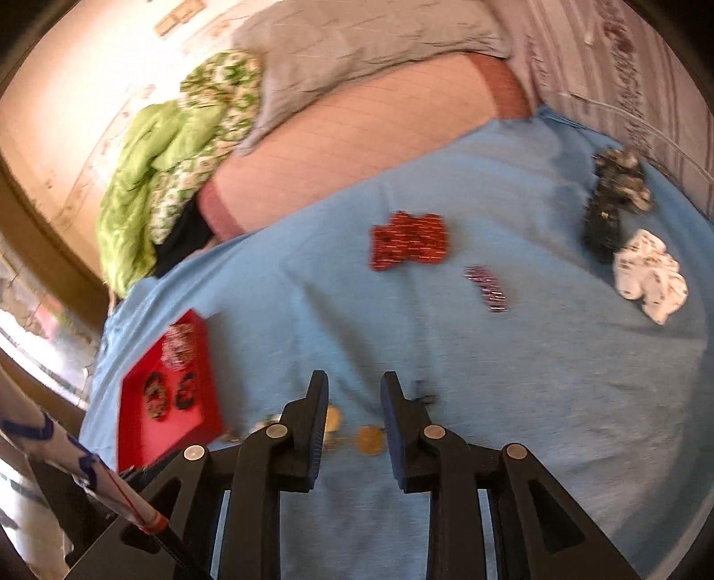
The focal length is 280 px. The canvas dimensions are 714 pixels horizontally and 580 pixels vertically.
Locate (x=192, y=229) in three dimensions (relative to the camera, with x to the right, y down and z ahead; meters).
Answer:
(-0.436, -0.212, 0.637)

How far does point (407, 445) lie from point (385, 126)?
548 millimetres

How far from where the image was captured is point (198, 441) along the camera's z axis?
9.90 inches

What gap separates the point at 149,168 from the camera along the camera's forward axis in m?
0.518

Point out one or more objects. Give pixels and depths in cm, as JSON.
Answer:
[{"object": "round gold pendant", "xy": [371, 440], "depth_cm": 19.7}]

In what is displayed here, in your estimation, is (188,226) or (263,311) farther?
(188,226)

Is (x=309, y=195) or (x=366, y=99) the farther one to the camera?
(x=309, y=195)

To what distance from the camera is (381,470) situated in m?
0.180

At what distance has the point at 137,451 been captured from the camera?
0.297 m

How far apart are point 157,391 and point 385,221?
1.458 ft

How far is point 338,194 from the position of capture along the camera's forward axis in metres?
0.499

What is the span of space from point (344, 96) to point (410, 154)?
0.183 m

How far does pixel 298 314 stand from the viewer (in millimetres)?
329

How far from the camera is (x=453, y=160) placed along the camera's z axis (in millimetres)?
401

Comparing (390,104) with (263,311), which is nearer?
(263,311)

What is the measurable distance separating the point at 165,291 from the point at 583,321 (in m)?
0.760

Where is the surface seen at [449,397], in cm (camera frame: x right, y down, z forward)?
(7.5, 6.9, 19.3)

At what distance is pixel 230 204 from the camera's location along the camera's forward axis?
553 mm
